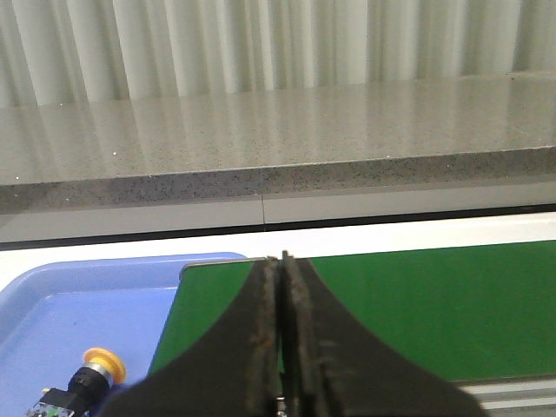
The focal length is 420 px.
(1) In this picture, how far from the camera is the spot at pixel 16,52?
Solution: 1077 mm
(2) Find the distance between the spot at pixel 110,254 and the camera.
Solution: 566 mm
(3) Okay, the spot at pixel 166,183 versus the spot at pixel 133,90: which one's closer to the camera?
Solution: the spot at pixel 166,183
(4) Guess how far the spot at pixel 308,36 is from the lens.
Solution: 1047 mm
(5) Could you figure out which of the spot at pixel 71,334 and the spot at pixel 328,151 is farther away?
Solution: the spot at pixel 328,151
